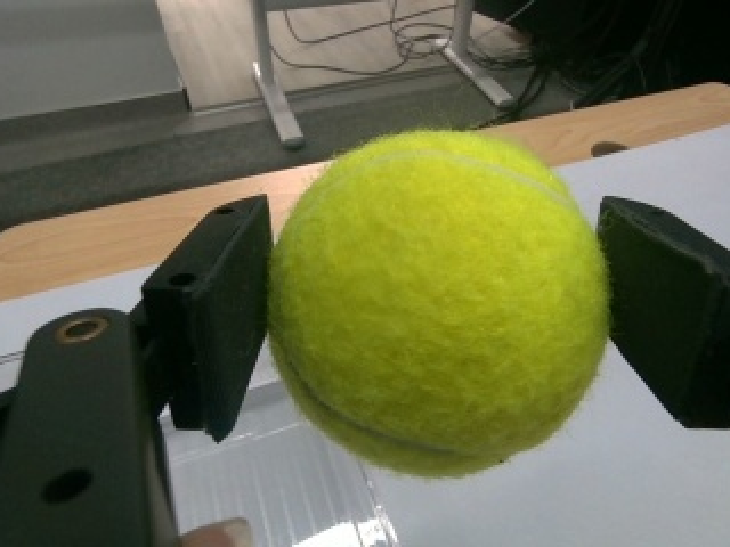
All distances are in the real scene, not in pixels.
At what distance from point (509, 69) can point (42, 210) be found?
1690 mm

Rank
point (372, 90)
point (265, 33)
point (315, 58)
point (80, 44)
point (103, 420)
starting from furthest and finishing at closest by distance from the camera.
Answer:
1. point (315, 58)
2. point (372, 90)
3. point (265, 33)
4. point (80, 44)
5. point (103, 420)

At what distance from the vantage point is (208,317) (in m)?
0.079

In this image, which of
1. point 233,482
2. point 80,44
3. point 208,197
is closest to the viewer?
point 233,482

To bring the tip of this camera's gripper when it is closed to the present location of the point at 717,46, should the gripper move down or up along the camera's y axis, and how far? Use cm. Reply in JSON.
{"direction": "up", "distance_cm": 57.9}

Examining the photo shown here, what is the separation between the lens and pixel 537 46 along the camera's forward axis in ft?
6.573

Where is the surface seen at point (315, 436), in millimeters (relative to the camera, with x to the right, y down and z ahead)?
(-26, 88, 268)

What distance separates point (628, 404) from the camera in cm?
28.2

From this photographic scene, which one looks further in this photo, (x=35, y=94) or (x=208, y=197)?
(x=35, y=94)

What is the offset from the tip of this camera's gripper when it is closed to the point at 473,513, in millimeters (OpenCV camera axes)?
(41, 124, 135)

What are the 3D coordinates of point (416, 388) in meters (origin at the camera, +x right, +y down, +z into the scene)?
(0.009, 0.020, 0.086)

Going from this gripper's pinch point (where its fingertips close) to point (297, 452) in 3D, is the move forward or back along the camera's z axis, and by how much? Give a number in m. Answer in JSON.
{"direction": "forward", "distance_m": 0.155}

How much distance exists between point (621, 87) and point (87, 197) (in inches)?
61.80

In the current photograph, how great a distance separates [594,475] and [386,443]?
212 millimetres

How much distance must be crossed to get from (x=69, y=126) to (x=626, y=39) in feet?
5.848

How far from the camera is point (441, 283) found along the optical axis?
0.083m

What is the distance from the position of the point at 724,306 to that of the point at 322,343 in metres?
0.066

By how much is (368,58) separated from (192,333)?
210.7 cm

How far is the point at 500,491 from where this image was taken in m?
0.249

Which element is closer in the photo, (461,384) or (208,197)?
(461,384)

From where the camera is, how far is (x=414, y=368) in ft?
0.280

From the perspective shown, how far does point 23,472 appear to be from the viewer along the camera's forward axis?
0.178 feet

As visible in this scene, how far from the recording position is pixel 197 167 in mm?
1505

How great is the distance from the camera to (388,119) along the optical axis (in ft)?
5.584

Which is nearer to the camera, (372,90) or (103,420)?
(103,420)

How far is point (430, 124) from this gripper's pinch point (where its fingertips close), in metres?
1.684

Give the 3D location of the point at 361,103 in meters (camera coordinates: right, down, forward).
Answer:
(-0.010, -0.606, 1.770)
